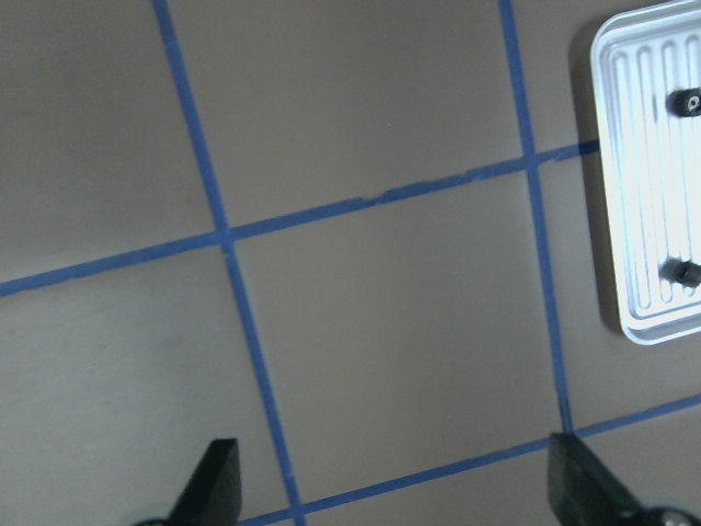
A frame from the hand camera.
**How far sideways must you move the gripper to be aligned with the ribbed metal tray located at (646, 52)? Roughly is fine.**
Probably 21 centimeters to the right.

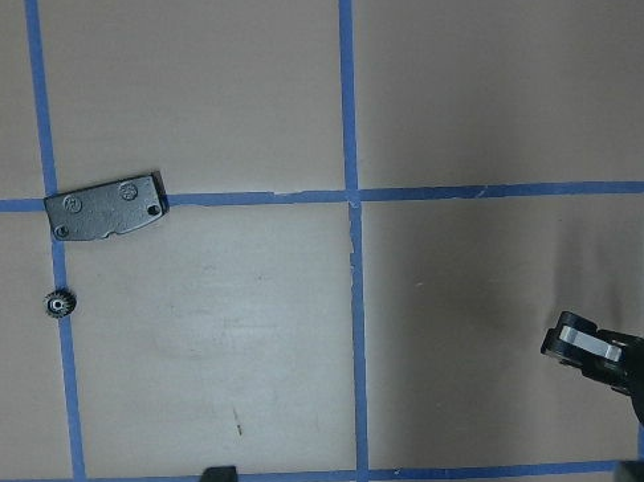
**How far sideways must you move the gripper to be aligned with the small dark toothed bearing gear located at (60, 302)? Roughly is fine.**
Probably 27 centimeters to the left.

